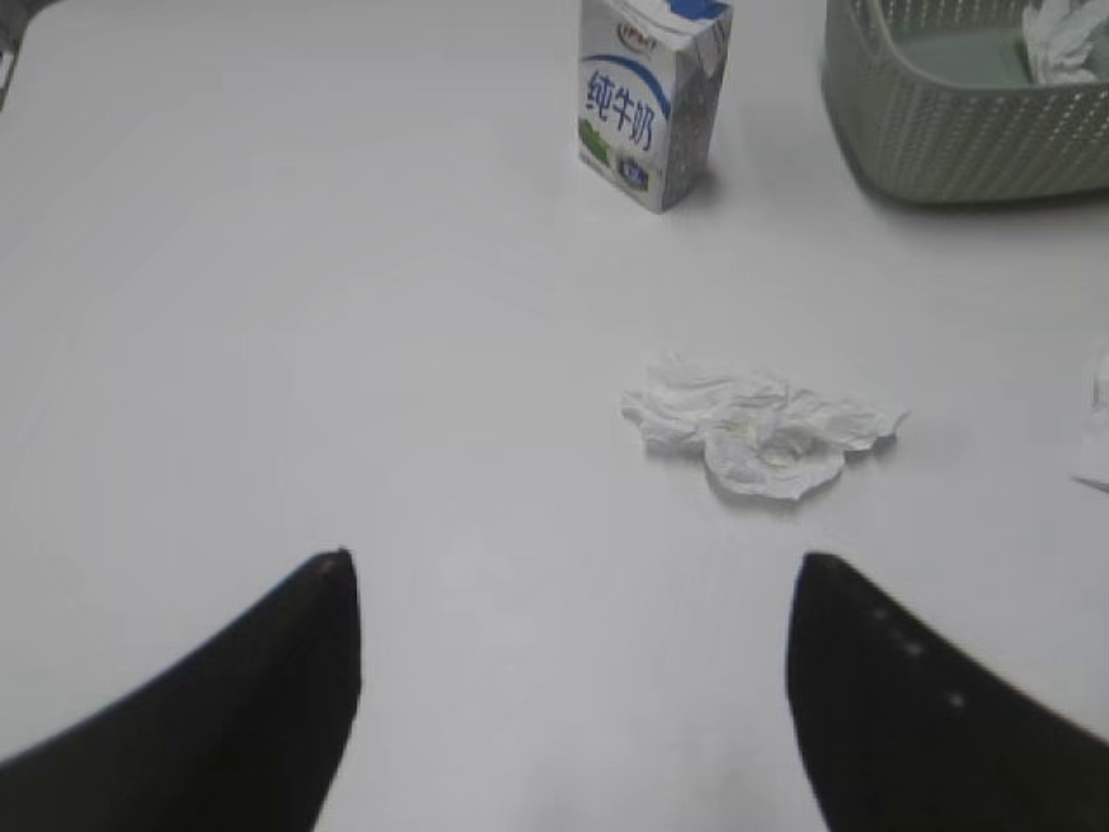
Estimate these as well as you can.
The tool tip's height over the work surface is 24 centimetres.
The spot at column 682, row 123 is 6 centimetres above the work surface.
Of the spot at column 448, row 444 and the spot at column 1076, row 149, the spot at column 1076, row 149 is higher.
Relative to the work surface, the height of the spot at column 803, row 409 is 2 centimetres.
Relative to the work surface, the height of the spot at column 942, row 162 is 5 centimetres.
